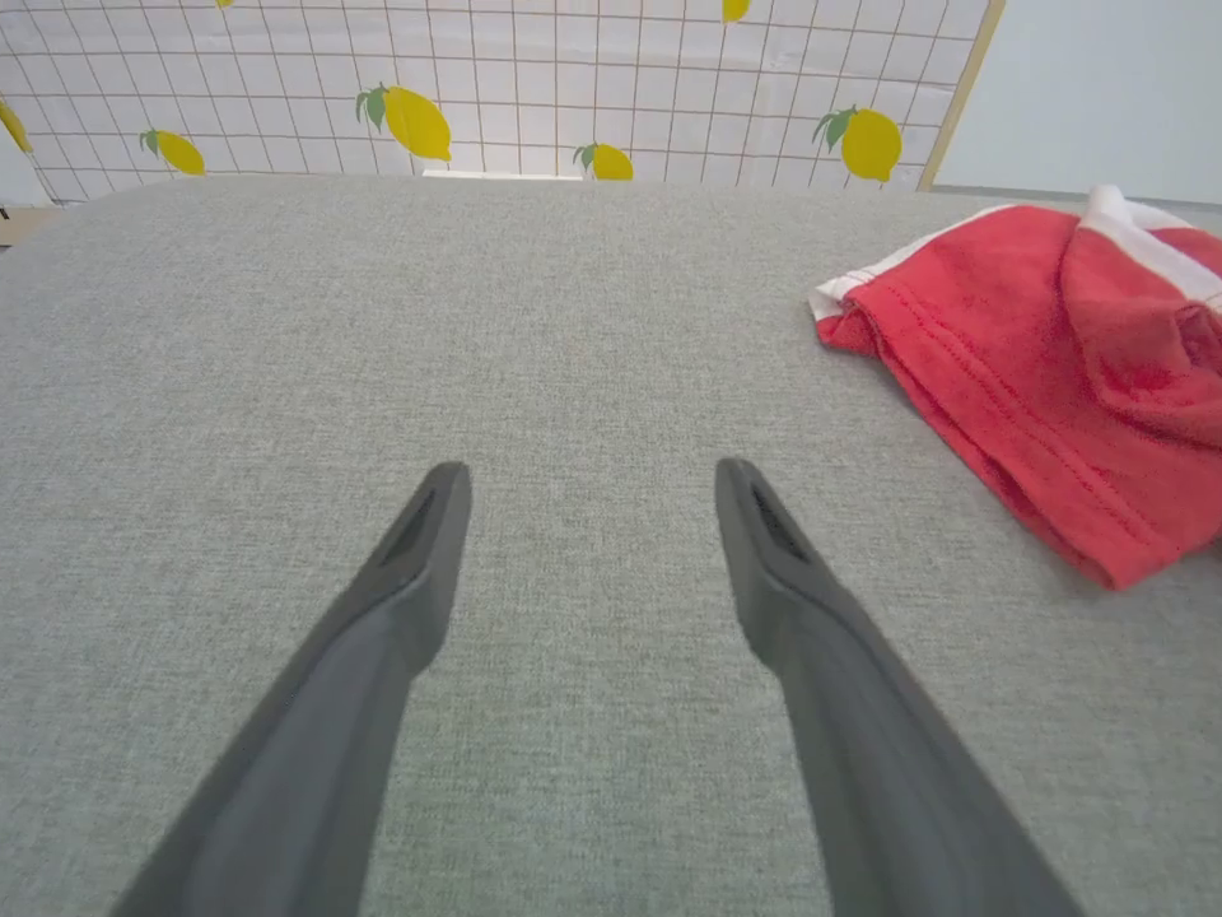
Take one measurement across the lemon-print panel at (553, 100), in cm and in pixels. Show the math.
True size ≈ 126.8 cm
Edges: (0, 100), (962, 100)
Size in pixels = 962 - 0 = 962 px
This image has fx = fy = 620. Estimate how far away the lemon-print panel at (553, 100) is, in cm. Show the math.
Distance = focal length * true size / size in pixels = 620 * 126.8 / 962 = 81.7 cm
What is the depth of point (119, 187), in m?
0.90
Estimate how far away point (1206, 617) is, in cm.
15.9
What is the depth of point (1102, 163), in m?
0.98
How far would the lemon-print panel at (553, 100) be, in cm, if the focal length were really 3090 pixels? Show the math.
Distance = focal length * true size / size in pixels = 3090 * 126.8 / 962 = 407.3 cm
